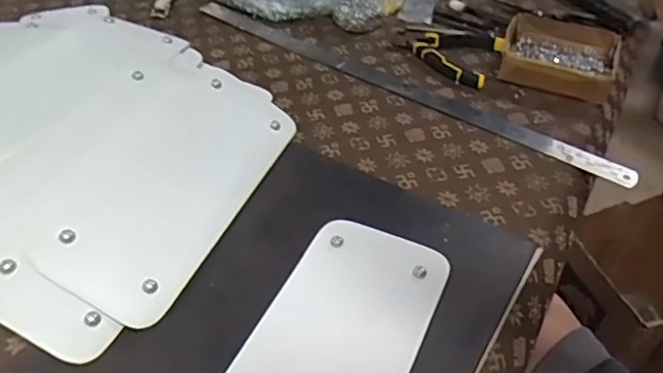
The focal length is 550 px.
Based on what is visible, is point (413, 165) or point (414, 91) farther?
point (414, 91)

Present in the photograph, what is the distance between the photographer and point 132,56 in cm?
60.9

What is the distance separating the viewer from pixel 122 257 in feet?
1.48

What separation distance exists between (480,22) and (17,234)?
637 millimetres

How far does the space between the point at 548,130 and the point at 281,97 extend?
1.023 ft

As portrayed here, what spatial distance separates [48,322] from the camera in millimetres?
413

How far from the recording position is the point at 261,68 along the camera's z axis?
0.71m

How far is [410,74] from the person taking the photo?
0.70m

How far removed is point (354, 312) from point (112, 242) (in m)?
0.20

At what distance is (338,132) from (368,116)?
0.05 metres

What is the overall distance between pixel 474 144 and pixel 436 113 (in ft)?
0.21

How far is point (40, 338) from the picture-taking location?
1.334 ft

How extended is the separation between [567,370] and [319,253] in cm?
29.0

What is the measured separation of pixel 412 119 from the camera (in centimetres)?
64.4

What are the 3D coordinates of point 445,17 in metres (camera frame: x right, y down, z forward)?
(0.164, -0.242, 0.794)

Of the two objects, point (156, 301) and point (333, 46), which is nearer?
point (156, 301)

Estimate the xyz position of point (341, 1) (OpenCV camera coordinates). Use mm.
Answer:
(15, -265, 794)

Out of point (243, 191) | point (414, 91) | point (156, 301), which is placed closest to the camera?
point (156, 301)

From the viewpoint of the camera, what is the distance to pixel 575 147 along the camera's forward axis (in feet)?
1.98

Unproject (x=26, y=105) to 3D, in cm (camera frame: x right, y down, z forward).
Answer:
(-28.3, -7.5, 51.5)

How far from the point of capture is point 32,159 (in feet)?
1.57

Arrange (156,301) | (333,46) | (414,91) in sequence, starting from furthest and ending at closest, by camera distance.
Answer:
(333,46) > (414,91) > (156,301)
